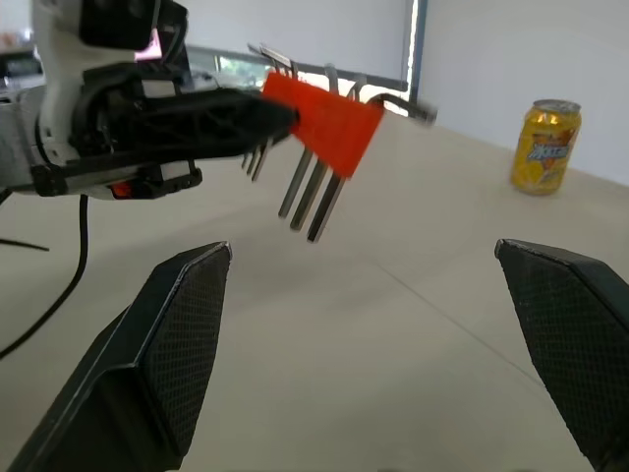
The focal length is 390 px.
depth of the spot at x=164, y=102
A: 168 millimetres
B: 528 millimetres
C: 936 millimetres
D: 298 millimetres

A

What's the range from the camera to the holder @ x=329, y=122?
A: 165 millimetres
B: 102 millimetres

A

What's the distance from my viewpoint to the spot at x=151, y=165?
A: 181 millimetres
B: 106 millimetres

A

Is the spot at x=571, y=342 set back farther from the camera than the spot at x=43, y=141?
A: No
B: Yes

A

